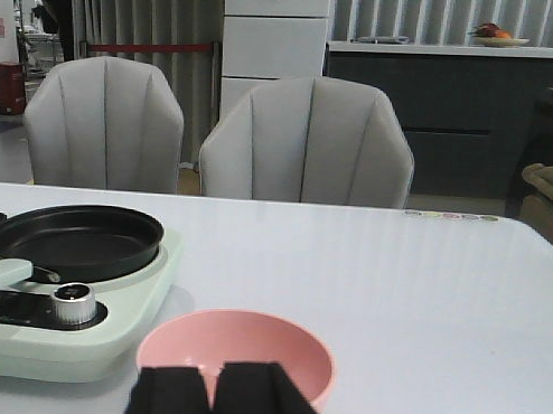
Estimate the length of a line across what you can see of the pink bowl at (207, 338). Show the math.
Actual size ≈ 13.0 cm
Edge pixels: (139, 349), (332, 363)
Size in the image = √((332 − 139)² + (363 − 349)²) = 194 px
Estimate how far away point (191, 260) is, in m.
0.67
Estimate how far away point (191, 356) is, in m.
0.41
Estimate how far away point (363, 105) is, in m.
1.26
